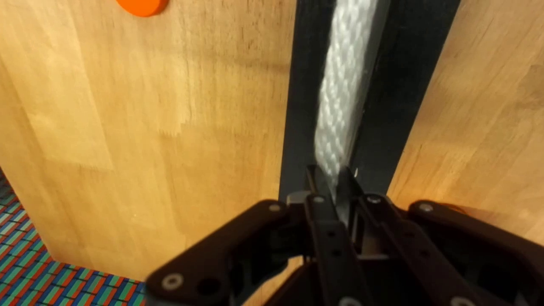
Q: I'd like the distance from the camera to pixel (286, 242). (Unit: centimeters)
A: 12.2 cm.
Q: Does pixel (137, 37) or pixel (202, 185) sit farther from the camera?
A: Pixel (202, 185).
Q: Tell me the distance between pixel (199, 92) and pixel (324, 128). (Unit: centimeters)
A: 12.9 cm.
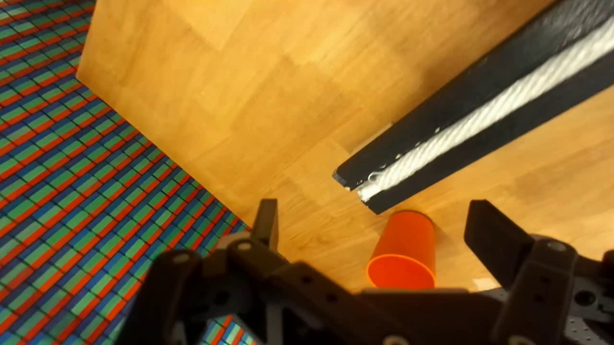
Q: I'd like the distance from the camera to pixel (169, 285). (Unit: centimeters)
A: 9.4 cm.
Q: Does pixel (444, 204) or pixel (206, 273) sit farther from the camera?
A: Pixel (444, 204).
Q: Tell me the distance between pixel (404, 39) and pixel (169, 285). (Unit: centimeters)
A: 30.0 cm.
